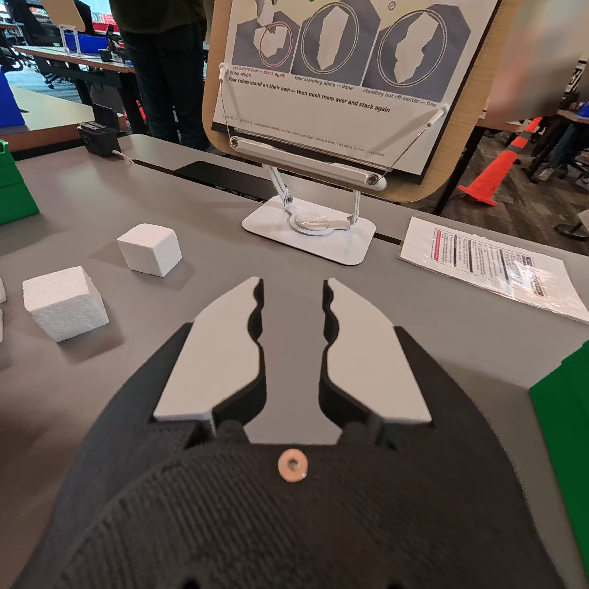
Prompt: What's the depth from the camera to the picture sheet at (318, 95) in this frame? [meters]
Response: 0.288 m.

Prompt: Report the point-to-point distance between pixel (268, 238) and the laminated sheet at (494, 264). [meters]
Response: 0.405 m.

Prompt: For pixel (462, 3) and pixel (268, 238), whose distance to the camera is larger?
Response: Pixel (268, 238).

